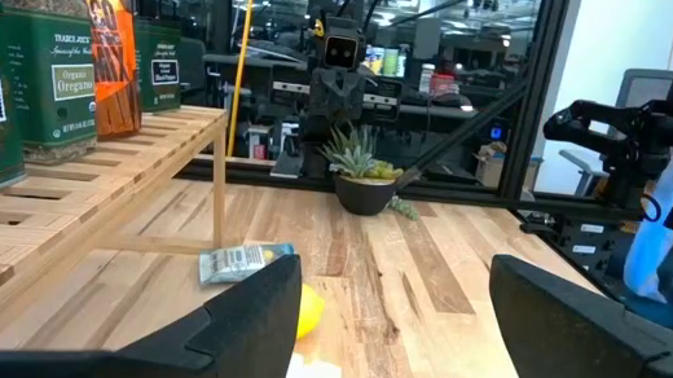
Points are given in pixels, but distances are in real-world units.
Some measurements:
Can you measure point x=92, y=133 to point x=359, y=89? Roughly 394 mm.
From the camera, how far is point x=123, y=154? Somewhere near 259 mm.
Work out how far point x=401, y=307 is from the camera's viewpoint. 466 mm, roughly.
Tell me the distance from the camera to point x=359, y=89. Close to 584 mm.
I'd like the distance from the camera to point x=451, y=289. About 514 mm.
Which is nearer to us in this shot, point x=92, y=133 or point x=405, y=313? Point x=92, y=133 is nearer the lens.
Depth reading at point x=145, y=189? 231 mm.
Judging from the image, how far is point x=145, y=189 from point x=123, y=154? 44 mm or so.
